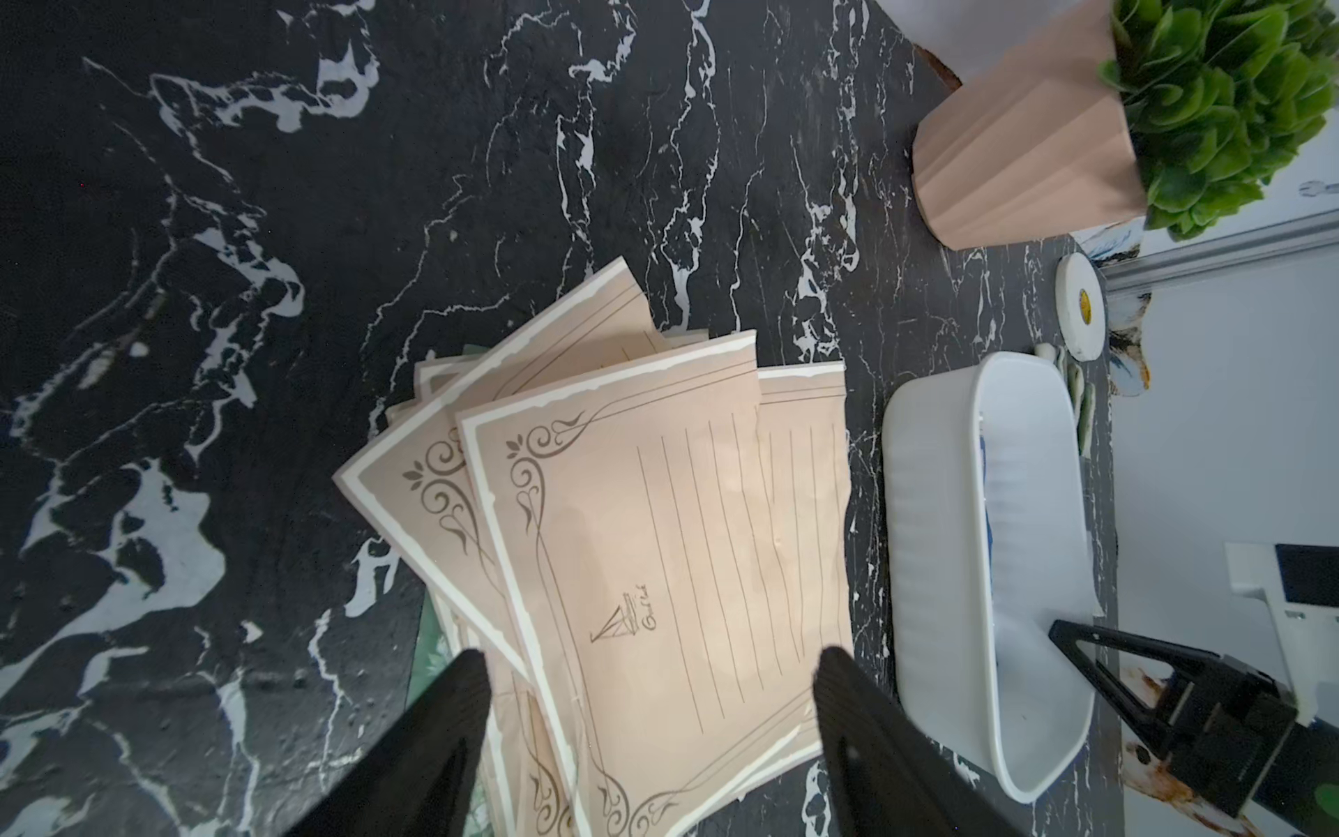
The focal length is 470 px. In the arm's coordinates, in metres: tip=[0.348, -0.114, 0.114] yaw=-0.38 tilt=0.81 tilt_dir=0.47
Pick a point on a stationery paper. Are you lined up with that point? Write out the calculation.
Stationery paper: at (616, 466)
Spot straight below the gripper: (525, 591)
Gap right in the picture ≈ 0.032 m
Gap up in the picture ≈ 0.040 m
Picture right, in the arm's axes = (cos(yaw), sin(yaw)) = (cos(-0.38), sin(-0.38)) = (0.929, -0.371)
Picture up, in the arm's axes = (-sin(yaw), cos(yaw)) = (0.371, 0.929)
Move = gap right × picture right + gap up × picture up = 0.032 × (0.929, -0.371) + 0.040 × (0.371, 0.929) = (0.045, 0.025) m
Goal = tip + move = (0.348, -0.114) + (0.045, 0.025) = (0.393, -0.089) m
Distance to move = √(0.045² + 0.025²) = 0.051 m
Lined up (within 0.02 m)? 0.051 ≥ 0.02, so no
